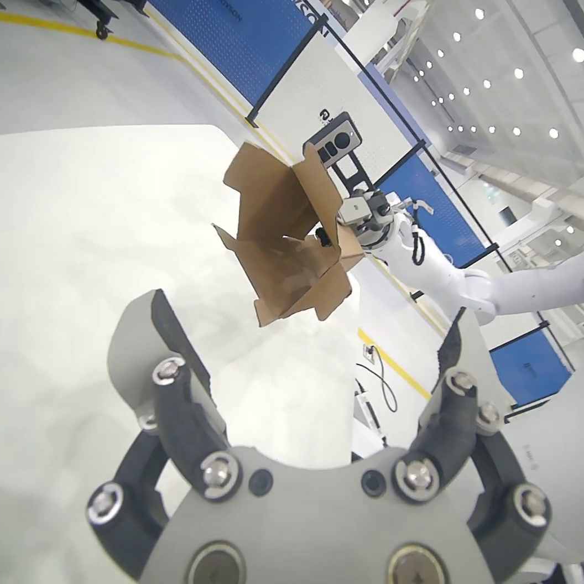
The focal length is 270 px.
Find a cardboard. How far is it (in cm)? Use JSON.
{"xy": [293, 274], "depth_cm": 28.5}
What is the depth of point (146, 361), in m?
0.083
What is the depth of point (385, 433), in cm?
155.7
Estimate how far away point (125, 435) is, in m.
0.212
